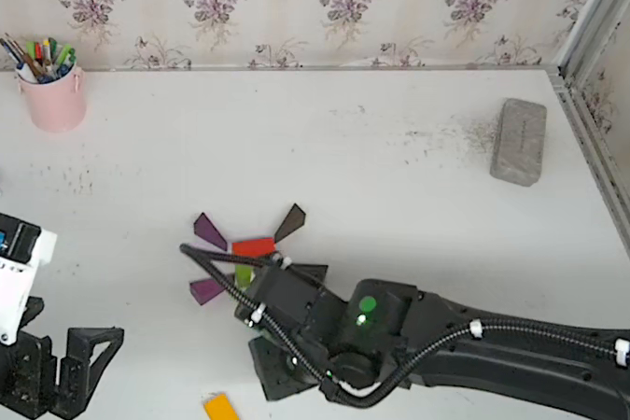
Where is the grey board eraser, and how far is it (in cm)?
(520, 132), 110.4 cm
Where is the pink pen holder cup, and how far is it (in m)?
(54, 114), 1.129 m
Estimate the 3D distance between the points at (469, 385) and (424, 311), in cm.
6.3
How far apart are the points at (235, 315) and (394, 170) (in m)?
0.54
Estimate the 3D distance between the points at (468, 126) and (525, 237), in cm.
22.2
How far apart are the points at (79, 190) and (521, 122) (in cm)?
72.1
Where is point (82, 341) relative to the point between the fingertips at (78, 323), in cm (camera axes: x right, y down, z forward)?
2.5, -1.4, -9.9
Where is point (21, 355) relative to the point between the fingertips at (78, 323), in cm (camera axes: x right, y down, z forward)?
-2.0, -0.4, -10.2
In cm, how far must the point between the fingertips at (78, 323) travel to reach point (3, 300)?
11.1
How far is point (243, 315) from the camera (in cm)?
62.4
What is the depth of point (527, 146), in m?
1.08
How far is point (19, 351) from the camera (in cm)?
51.1
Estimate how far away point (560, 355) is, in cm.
47.7
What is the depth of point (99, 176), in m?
1.08
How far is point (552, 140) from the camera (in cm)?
113.8
